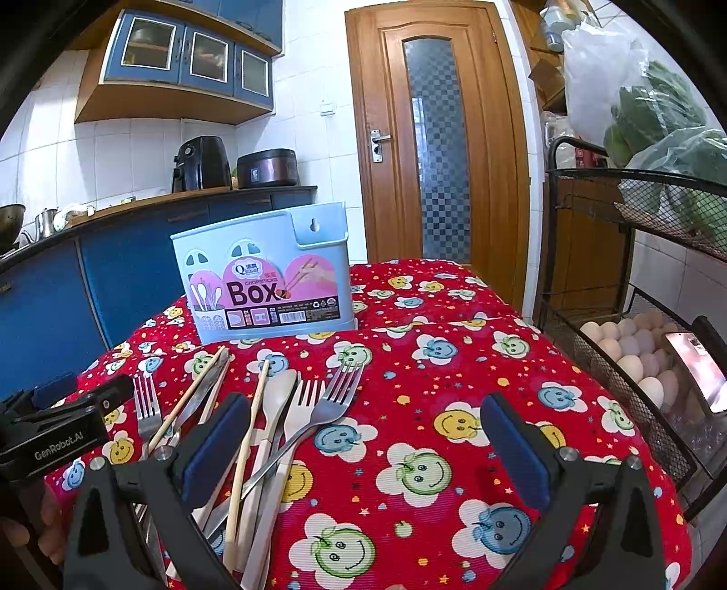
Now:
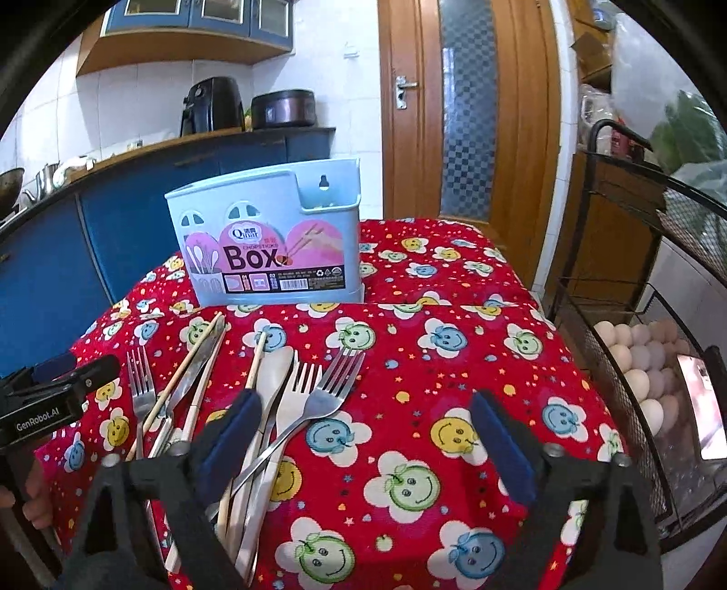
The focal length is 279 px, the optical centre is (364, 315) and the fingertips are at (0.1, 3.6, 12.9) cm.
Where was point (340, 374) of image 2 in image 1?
[342, 386]
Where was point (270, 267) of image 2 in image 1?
[270, 301]
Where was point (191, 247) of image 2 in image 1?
[196, 285]
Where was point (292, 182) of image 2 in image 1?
[288, 221]
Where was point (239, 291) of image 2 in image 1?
[241, 326]
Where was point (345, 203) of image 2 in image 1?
[335, 239]
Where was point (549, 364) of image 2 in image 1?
[538, 357]
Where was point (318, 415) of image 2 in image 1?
[324, 420]
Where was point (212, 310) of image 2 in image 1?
[215, 345]
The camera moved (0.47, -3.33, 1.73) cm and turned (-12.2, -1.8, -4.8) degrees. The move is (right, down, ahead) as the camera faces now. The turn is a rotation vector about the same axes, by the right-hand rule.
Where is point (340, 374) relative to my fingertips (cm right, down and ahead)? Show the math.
In image 1: (342, 386)
Lens distortion: small
Without the rotation = (342, 386) rotated by (12.2, 1.8, 4.8) degrees = (348, 323)
Parallax in y = 323 - 374 = -51 px
Pixels from centre = 323 - 315 = 8 px
Depth = (focal length · move down - pixels from centre · move ahead) / parallax = (279 · (-3.33) - 8 · 1.73) / (-51) = (-929.07 - 13.84) / (-51) = -942.91 / (-51) = 18.5 cm
Right of the camera = (x - centre x) · depth / focal length = (340 - 364) · 18.5 / 279 = -1.6 cm
Down from the camera = (y - centre y) · depth / focal length = (374 - 315) · 18.5 / 279 = 3.9 cm
Offset = (right, down, depth) - fingertips = (-1.6, 3.9, 18.5) - (0.1, 3.6, 12.9) = (-1.7, 0.3, 5.6) cm
Between the fingers? no
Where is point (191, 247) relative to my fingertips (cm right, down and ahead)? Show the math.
In image 1: (196, 285)
Lens distortion: too large to triangulate
Depth by eye ≈ 23.3 cm
Right of the camera ≈ -17.2 cm
Down from the camera ≈ -6.8 cm
Offset = (right, down, depth) - fingertips = (-17.2, -6.8, 23.3) - (0.1, 3.6, 12.9) = (-17.3, -10.4, 10.4) cm
Between the fingers? no
